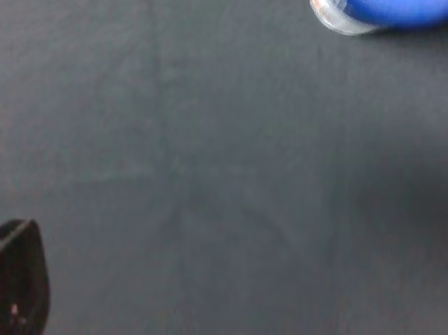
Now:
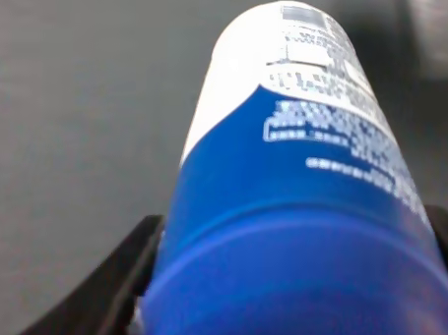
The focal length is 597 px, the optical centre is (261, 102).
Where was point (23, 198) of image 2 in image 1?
[206, 97]
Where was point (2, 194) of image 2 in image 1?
[188, 89]
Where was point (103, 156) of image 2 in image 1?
[285, 65]
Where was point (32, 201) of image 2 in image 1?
[213, 100]
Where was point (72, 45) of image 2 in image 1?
out of view
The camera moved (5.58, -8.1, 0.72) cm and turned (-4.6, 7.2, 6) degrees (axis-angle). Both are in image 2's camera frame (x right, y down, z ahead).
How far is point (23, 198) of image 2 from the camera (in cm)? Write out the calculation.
Same point in image 1: (206, 97)
Lens distortion: small
With the camera's turn undone = (206, 97) rotated by (4.6, -7.2, -6) degrees = (126, 58)
Shift in y = 58 − 198 = -140 px
Pixels from centre = 58 − 102 = -44 px
Depth = (focal length × move down − pixels from centre × move ahead) ÷ shift = (597 × (-8.1) − (-44) × 0.72) ÷ (-140) = (-4835.7 − (-31.68)) ÷ (-140) = -4804.02 ÷ (-140) = 34.3 cm
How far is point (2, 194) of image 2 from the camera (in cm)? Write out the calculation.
Same point in image 1: (188, 89)
Lens distortion: small
With the camera's turn undone = (188, 89) rotated by (4.6, -7.2, -6) degrees = (106, 52)
Shift in y = 52 − 194 = -142 px
Pixels from centre = 52 − 102 = -50 px
Depth = (focal length × move down − pixels from centre × move ahead) ÷ shift = (597 × (-8.1) − (-50) × 0.72) ÷ (-142) = (-4835.7 − (-36)) ÷ (-142) = -4799.7 ÷ (-142) = 33.8 cm
